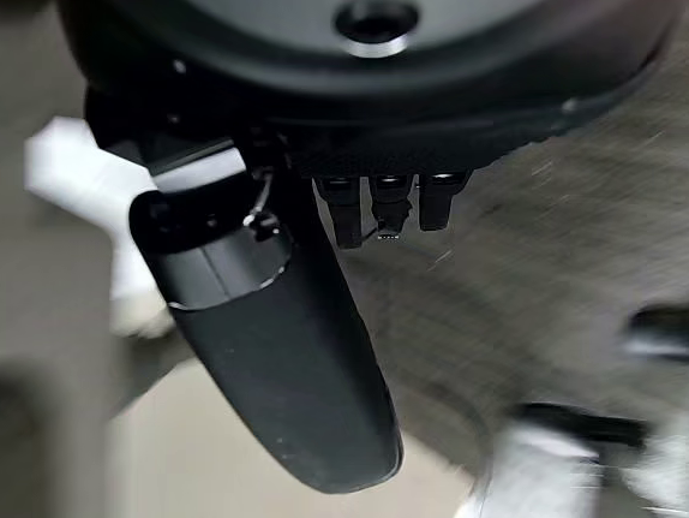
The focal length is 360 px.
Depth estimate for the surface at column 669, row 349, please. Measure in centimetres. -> 52.0 centimetres
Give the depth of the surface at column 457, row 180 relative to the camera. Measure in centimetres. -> 12.3 centimetres
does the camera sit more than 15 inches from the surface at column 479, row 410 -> Yes
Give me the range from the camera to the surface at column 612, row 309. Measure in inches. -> 21.9 inches
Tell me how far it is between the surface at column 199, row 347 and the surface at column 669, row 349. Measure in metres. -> 0.677 metres
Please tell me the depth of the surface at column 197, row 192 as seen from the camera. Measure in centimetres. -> 6.3 centimetres
